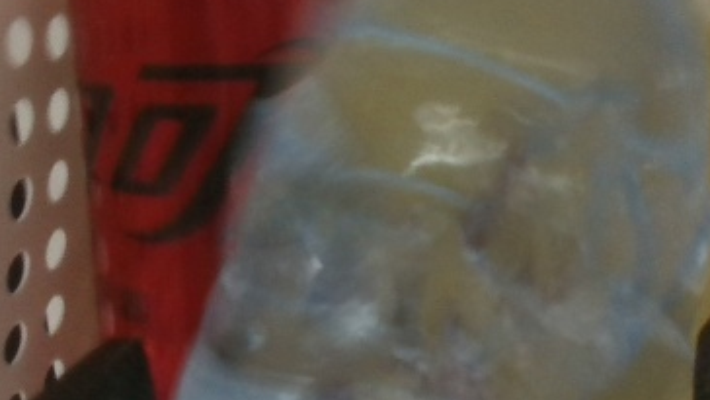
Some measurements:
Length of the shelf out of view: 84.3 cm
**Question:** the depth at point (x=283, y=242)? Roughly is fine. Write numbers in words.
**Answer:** Sixteen centimetres.

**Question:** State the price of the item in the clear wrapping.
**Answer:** Can't tell from the photo.

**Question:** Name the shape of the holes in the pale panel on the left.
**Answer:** Round or oval.

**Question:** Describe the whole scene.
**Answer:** A blurry close-up shows a shiny, see-through wrapped item with yellowish and bluish tones filling much of the view. Behind it on the left is a red surface with dark lettering, next to a pale panel with rows of openings. Dark shapes, likely gripper tips, show at the lower corners.

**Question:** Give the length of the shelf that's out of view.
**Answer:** 84.3 cm

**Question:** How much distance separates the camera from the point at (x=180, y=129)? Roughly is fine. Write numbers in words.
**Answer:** Sixteen centimetres.

